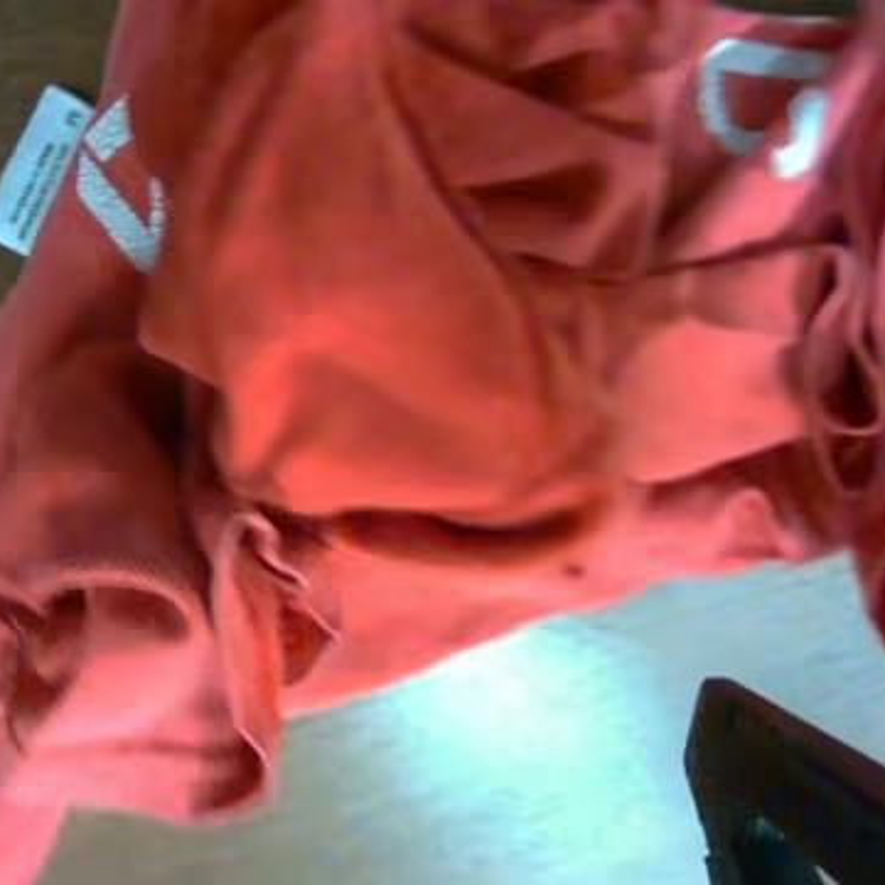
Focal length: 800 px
* **gripper advance to level with the orange-red cloth at pixel (x=618, y=308):** 9.3 cm
* **tool-frame up/down offset to the orange-red cloth at pixel (x=618, y=308):** Up by 2.4 cm
* **the small white label at pixel (x=13, y=217) left/right of gripper:** Left
* **the orange-red cloth at pixel (x=618, y=308) left-right relation to gripper:** Right
